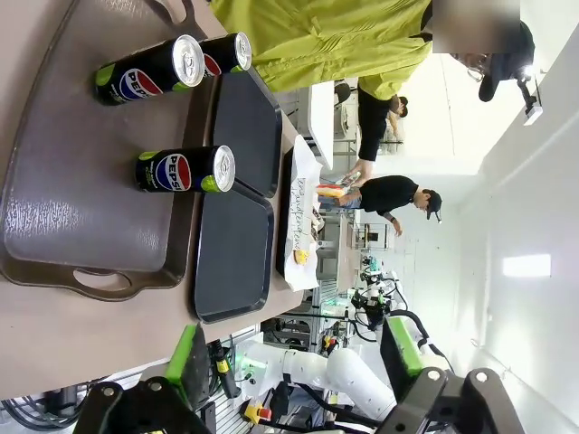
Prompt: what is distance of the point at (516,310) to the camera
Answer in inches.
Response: approx. 101 in

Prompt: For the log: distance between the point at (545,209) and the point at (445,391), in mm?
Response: approx. 2883 mm

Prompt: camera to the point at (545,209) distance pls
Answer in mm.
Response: approx. 2137 mm

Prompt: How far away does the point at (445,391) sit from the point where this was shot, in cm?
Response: approx. 9 cm

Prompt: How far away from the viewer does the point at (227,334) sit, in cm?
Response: approx. 63 cm

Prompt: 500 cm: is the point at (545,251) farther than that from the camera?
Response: no

